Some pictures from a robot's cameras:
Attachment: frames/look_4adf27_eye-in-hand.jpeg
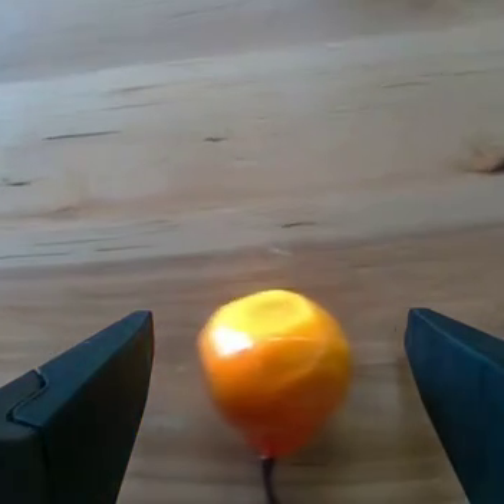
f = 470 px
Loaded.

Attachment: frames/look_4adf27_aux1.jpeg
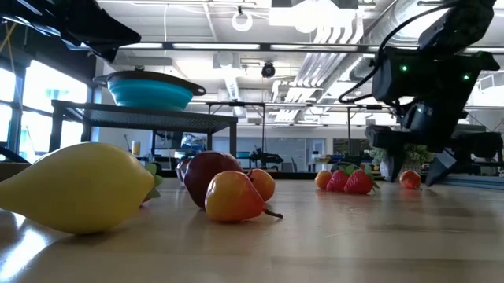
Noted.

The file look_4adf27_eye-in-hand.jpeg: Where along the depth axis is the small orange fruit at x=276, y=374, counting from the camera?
3.6 inches.

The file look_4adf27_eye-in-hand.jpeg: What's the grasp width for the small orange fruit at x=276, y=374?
1.2 inches.

